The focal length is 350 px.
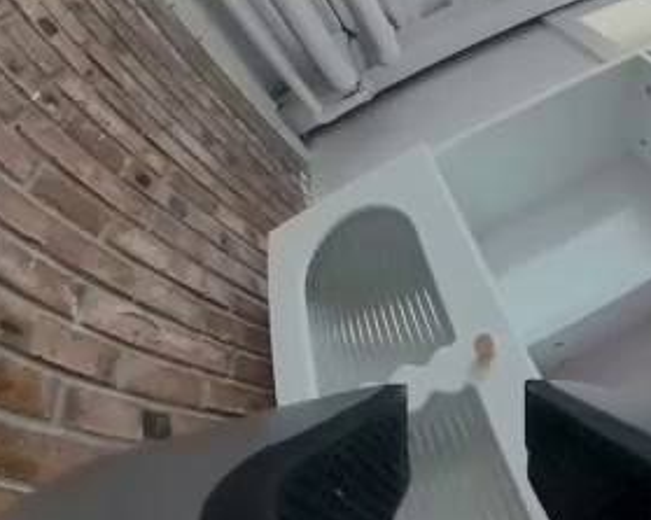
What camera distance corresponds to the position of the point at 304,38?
873 millimetres

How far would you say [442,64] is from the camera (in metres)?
1.166

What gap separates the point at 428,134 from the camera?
1021mm

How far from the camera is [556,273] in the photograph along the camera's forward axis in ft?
1.716

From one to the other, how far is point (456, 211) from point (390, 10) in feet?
3.794

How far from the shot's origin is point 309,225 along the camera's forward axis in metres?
0.560

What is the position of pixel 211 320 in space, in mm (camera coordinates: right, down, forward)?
(-183, 96, 593)

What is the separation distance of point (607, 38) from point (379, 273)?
111.7 centimetres

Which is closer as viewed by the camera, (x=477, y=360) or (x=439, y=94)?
(x=477, y=360)

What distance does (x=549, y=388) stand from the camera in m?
0.081

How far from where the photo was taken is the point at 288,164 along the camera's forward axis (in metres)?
1.125

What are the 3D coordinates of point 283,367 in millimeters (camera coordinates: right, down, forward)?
(-56, 135, 464)

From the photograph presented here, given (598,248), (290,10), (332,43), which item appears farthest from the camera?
(332,43)

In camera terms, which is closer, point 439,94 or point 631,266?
point 631,266

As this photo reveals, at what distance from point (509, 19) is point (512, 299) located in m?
1.094

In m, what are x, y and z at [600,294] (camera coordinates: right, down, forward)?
(0.260, 0.042, 0.270)

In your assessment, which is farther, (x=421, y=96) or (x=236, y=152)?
(x=421, y=96)

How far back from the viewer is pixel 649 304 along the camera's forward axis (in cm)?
31.4

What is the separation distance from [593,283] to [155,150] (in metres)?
0.806

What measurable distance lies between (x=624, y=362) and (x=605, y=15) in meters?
1.308

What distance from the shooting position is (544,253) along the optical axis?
21.71 inches

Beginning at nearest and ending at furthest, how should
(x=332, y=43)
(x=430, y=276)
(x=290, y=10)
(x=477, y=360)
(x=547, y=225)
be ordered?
1. (x=477, y=360)
2. (x=430, y=276)
3. (x=547, y=225)
4. (x=290, y=10)
5. (x=332, y=43)

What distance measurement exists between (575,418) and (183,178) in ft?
2.363
